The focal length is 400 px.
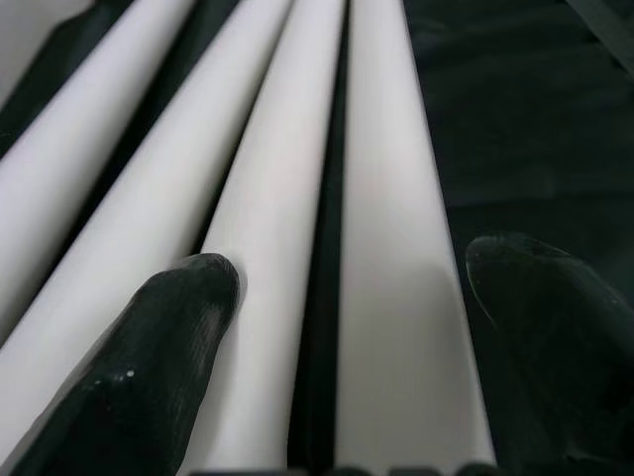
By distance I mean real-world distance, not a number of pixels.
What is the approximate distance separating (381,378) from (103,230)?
0.294 feet

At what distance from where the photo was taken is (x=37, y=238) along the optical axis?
12.8cm

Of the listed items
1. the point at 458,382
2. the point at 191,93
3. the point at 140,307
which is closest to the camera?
the point at 140,307

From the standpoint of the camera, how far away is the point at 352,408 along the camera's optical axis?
0.098 metres

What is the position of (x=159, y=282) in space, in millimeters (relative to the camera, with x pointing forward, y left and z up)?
(75, 30, -9)

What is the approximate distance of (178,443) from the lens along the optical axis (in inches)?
2.69

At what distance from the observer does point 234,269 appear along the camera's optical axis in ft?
0.348

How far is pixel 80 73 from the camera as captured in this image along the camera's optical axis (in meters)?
0.169

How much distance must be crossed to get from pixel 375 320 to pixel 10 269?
10.9cm

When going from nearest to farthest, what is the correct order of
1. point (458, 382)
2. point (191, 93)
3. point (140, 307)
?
1. point (140, 307)
2. point (458, 382)
3. point (191, 93)

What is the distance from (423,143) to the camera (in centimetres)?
16.2

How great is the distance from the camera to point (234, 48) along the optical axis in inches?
7.45

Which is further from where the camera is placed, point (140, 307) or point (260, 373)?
point (260, 373)

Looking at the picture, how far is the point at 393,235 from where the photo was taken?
0.124 m

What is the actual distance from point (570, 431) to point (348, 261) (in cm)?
7.1

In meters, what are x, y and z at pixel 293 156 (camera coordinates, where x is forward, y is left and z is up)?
(0.147, 0.009, 0.029)

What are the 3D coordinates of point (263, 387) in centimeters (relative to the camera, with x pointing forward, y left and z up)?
(9.5, 1.3, -3.7)

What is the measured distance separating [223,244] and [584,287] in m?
0.089

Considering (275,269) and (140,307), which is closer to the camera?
(140,307)

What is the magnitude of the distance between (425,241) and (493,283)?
3.7 centimetres

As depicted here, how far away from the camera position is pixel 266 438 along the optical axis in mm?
91

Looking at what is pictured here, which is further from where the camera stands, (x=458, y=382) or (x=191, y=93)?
(x=191, y=93)

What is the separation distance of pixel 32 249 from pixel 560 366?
0.145 meters
